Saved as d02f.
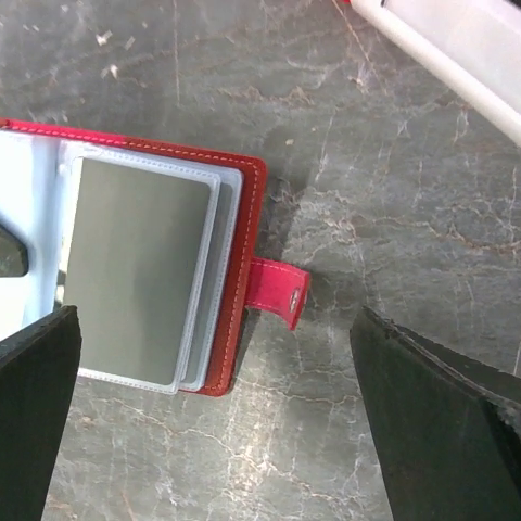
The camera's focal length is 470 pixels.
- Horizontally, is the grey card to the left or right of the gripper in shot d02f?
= left
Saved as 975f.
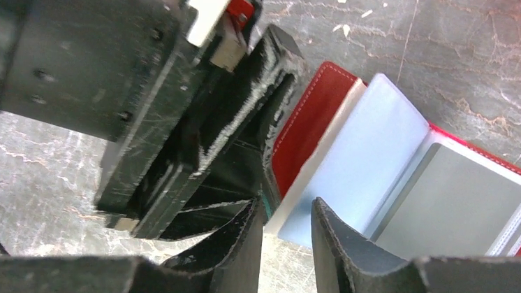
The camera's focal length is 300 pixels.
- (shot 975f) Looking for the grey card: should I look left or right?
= right
